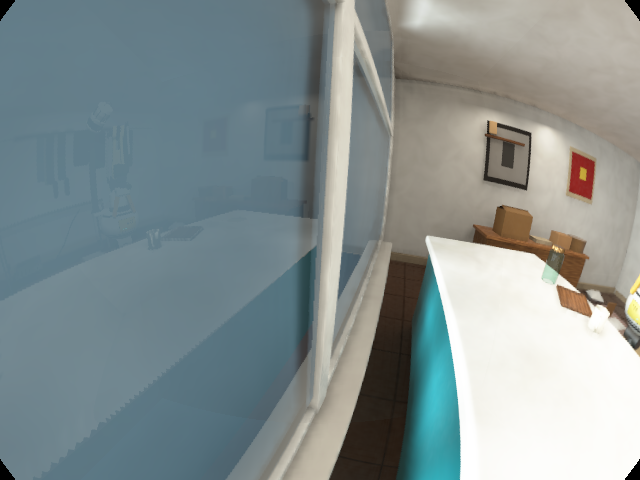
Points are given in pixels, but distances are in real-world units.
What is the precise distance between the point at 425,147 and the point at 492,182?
1.08m

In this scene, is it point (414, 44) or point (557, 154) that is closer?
point (414, 44)

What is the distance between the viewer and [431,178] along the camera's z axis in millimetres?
2855

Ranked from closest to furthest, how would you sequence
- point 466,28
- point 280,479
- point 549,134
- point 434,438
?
point 280,479, point 434,438, point 466,28, point 549,134

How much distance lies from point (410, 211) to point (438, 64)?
199.7cm

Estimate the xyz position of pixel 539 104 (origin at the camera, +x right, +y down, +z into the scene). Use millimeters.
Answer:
(3033, -1873, 1797)

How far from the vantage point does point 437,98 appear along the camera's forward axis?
8.166 ft

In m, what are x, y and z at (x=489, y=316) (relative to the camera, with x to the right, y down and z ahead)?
(0.630, 0.284, 0.677)

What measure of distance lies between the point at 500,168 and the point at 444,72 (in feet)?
4.79

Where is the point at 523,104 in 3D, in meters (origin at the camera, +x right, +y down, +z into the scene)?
(2.888, -1.923, 2.008)

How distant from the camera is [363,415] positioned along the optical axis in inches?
41.63

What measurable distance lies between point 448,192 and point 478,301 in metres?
2.49

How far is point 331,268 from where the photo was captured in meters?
0.37

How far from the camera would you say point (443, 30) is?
1.22 m

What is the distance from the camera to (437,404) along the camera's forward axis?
62.3 cm

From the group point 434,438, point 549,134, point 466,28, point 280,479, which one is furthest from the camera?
point 549,134

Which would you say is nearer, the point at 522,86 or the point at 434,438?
the point at 434,438

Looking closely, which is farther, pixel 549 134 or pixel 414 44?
pixel 549 134

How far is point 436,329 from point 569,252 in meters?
2.73

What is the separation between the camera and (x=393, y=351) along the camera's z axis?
1579mm

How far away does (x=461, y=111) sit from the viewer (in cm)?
242.6

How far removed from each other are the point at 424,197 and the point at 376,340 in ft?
6.93

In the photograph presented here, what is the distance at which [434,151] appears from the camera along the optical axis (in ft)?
8.97
